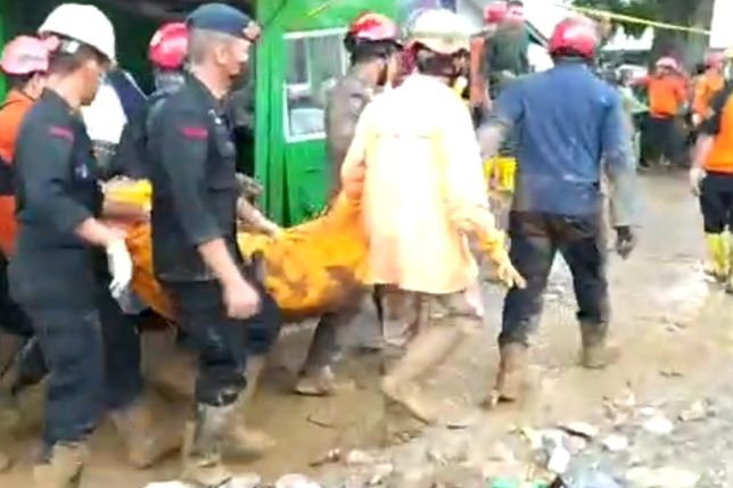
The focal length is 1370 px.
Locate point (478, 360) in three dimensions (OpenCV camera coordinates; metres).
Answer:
(0.64, 0.66, 7.77)

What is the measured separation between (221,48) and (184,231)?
75 centimetres

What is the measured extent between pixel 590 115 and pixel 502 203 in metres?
2.98

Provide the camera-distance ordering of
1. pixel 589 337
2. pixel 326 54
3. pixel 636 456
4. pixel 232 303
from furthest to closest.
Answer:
pixel 326 54 → pixel 589 337 → pixel 636 456 → pixel 232 303

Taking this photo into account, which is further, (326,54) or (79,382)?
(326,54)

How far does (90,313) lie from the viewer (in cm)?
545

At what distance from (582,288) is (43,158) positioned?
3403 millimetres

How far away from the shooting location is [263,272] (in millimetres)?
6613

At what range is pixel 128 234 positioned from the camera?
244 inches

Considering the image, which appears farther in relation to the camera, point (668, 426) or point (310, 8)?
point (310, 8)

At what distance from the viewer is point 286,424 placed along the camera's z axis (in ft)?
21.8

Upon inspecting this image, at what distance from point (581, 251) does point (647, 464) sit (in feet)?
4.88

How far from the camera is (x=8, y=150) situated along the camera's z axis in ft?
20.1

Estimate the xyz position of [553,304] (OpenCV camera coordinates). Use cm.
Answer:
(125, 40, 916)

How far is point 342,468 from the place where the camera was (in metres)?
6.10

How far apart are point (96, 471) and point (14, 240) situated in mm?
1089

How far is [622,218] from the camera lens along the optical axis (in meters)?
6.96

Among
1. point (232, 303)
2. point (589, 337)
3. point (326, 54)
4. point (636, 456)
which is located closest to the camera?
point (232, 303)

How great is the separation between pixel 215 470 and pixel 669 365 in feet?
10.2

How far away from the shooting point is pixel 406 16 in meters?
11.5

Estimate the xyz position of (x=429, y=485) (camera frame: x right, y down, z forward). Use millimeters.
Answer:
(266, 1016, 5751)

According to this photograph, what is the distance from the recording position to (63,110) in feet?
17.1

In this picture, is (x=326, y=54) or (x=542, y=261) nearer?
(x=542, y=261)
